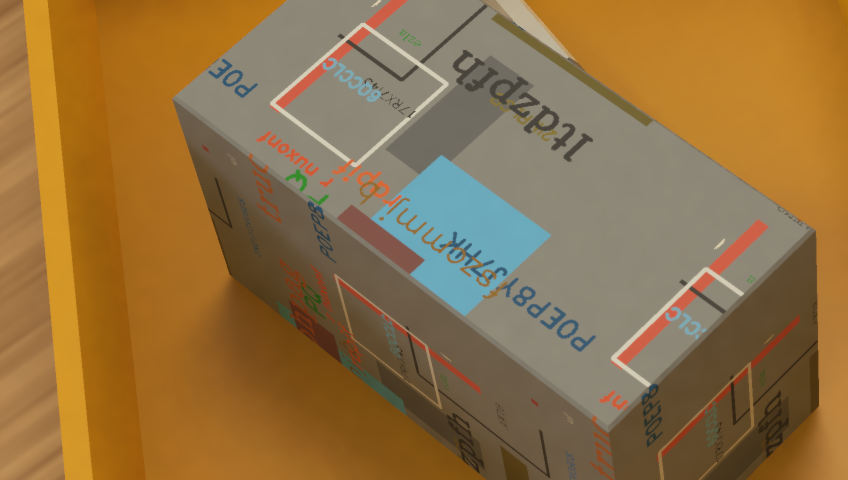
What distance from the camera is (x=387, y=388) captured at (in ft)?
2.169

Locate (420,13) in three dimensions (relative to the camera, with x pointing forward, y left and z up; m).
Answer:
(0.638, 0.001, 0.051)

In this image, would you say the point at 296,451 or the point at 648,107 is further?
the point at 648,107

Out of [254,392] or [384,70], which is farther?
[254,392]

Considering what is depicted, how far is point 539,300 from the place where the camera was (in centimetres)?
59.1

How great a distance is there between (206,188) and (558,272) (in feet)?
0.343

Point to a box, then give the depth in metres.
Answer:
(505, 244), 0.600 metres

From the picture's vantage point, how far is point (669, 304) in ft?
1.924

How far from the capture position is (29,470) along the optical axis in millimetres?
673

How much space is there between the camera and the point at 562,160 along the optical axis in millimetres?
610

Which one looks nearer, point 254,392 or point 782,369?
point 782,369

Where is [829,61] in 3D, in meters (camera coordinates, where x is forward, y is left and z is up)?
(0.708, -0.101, 0.045)

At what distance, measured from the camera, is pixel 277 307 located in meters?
0.682

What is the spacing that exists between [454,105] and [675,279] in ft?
0.222

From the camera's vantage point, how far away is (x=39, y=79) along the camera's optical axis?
2.110 ft

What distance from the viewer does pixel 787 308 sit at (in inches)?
23.84

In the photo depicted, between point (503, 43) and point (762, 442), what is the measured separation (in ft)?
0.352

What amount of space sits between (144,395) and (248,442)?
0.097 feet
